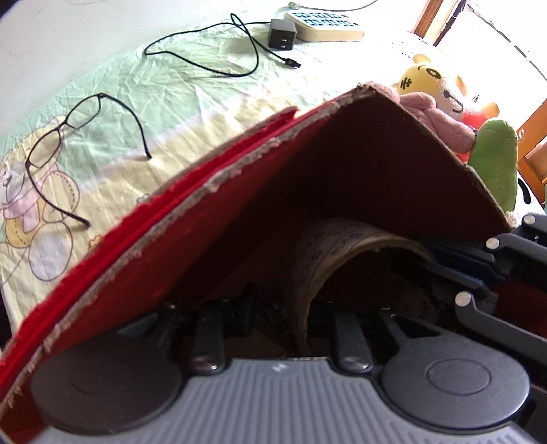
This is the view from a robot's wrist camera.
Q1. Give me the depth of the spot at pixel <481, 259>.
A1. 87 mm, roughly.

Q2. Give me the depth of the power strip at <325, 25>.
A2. 348 mm, roughly.

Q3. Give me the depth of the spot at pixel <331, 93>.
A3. 303 mm, roughly.

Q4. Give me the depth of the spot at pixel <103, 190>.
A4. 205 mm, roughly.

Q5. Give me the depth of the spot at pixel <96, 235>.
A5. 188 mm, roughly.

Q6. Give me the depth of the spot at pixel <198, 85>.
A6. 280 mm, roughly.

